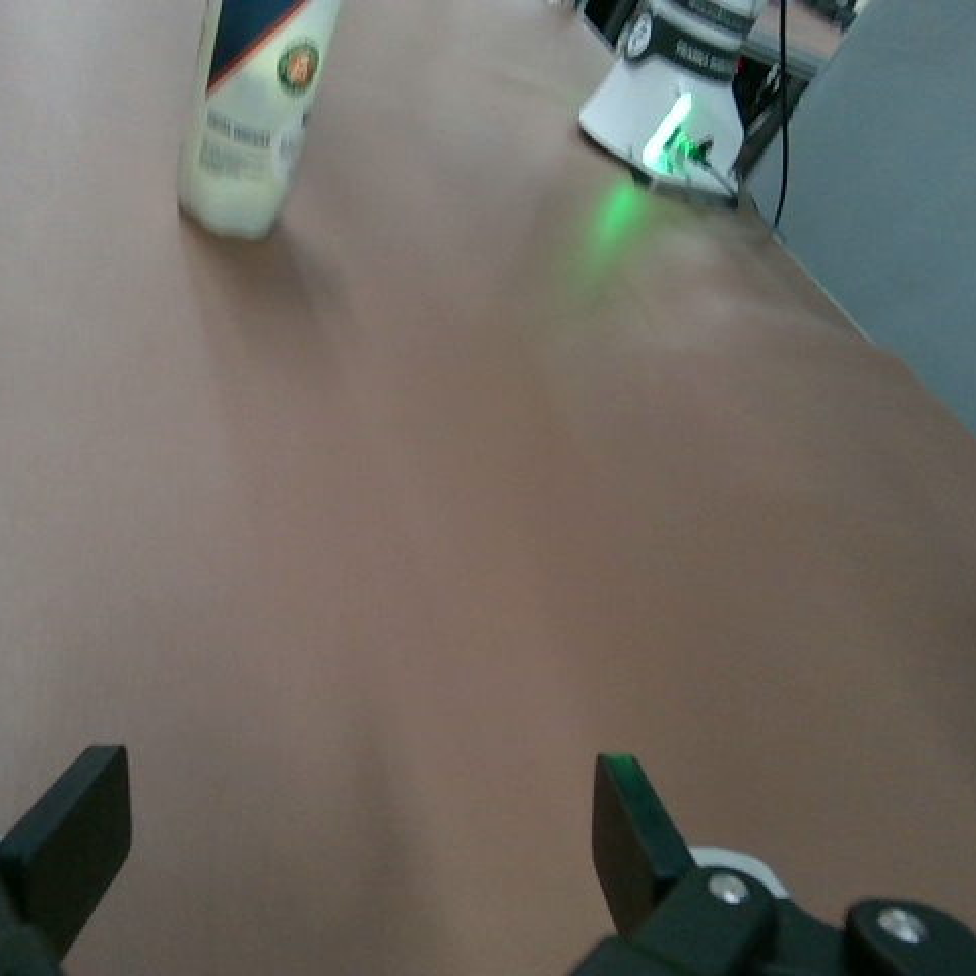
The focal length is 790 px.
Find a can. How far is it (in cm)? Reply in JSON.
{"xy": [257, 106], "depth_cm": 46.3}
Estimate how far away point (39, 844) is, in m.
0.115
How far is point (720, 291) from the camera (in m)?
0.778
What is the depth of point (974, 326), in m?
0.798
